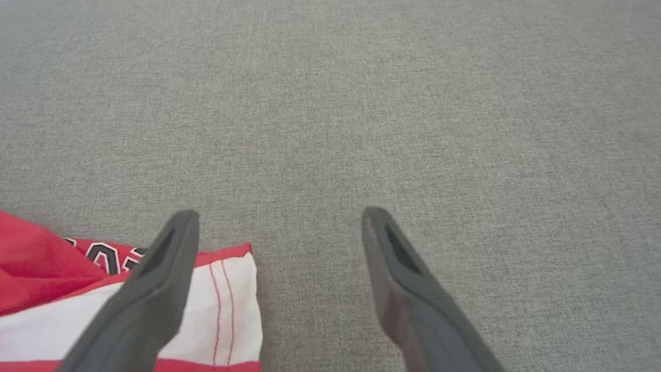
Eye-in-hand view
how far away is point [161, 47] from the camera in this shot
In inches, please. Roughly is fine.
Depth: 12in.

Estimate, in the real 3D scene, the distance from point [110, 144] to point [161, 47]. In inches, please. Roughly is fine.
approx 4in

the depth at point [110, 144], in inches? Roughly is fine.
The depth is 9in.

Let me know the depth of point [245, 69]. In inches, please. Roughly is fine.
The camera is 11in from point [245, 69].

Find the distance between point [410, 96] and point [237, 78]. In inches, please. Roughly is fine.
About 4in apart.

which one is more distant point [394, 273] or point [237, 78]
Point [237, 78].

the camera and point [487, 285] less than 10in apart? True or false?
True

